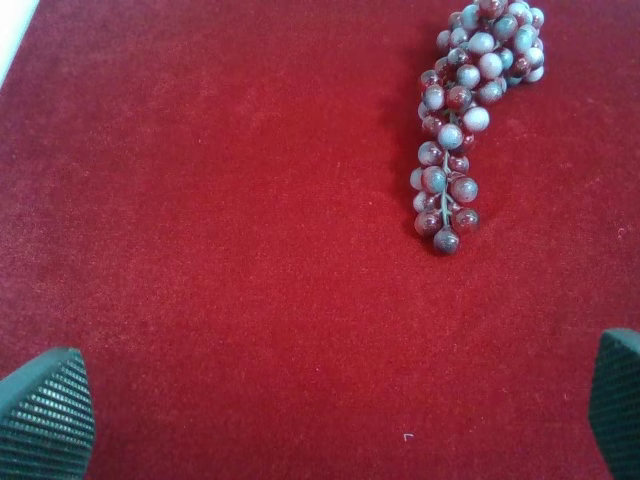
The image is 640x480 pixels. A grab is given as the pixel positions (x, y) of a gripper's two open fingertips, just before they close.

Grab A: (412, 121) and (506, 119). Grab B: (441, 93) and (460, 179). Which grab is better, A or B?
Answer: A

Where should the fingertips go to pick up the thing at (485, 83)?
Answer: [[392, 123], [509, 145]]

